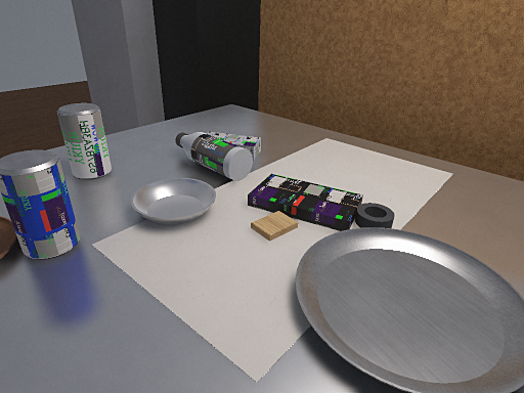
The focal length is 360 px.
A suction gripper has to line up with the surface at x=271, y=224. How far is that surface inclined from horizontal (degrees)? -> 0
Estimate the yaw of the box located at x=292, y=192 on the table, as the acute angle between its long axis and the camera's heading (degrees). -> 65
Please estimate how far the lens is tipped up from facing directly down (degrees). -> 61
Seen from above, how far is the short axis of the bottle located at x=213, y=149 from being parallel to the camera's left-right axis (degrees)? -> 47
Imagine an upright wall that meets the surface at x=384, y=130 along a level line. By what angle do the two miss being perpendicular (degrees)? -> 90
